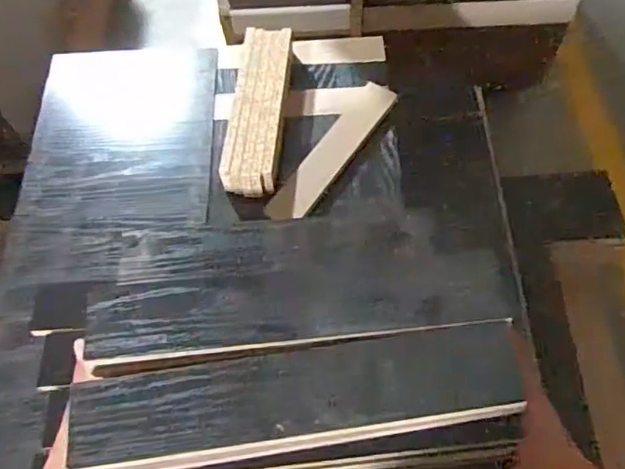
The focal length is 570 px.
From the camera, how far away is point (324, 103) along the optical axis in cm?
94.3

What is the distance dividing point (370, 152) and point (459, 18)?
2.618 feet

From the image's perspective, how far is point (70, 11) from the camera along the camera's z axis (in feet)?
6.389

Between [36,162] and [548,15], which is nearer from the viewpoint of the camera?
[36,162]

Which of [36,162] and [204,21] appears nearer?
[36,162]

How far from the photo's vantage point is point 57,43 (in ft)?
6.189

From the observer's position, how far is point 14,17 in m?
1.646

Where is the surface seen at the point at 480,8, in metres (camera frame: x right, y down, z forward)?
(0.439, -0.589, 1.483)

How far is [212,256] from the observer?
0.505 metres

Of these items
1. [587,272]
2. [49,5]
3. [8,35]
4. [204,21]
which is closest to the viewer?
[587,272]

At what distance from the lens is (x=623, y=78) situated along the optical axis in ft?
6.314

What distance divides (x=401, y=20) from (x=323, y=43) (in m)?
0.576

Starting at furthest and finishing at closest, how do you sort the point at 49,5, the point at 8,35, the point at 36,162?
1. the point at 49,5
2. the point at 8,35
3. the point at 36,162

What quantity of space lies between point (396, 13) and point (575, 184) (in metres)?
0.656

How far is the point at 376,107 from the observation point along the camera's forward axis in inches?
36.38

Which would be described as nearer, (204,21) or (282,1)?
(282,1)

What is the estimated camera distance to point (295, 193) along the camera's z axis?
0.862 metres

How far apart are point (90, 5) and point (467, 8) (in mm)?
1342

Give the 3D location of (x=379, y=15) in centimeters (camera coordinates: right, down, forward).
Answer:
(17.4, -56.8, 147.6)

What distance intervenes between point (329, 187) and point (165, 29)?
1450mm

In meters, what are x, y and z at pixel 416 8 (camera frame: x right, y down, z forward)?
(0.270, -0.585, 1.473)

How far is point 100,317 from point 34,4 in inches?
66.48

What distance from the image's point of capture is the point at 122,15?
224.8cm
